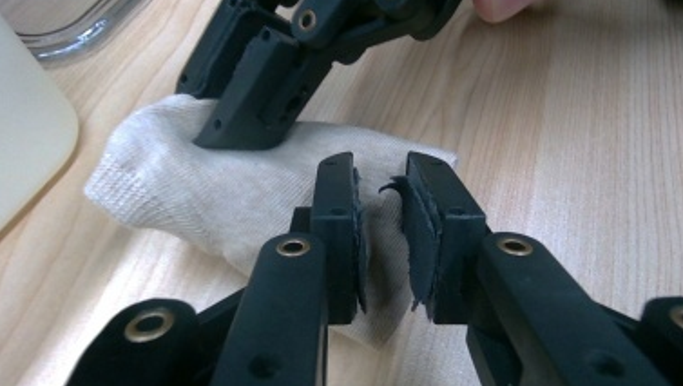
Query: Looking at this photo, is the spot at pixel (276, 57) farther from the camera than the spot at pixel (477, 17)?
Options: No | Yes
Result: No
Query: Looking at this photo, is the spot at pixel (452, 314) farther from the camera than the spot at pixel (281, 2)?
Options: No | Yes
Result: No
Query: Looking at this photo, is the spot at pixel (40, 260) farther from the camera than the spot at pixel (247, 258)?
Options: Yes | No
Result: Yes
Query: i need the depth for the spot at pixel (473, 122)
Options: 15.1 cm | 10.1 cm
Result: 15.1 cm
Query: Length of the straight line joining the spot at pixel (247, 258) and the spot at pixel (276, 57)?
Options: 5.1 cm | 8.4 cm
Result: 5.1 cm
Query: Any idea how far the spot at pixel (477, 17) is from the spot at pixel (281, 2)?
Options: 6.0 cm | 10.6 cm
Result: 10.6 cm
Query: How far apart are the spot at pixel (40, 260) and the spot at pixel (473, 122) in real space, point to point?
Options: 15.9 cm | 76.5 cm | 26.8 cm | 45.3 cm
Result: 15.9 cm
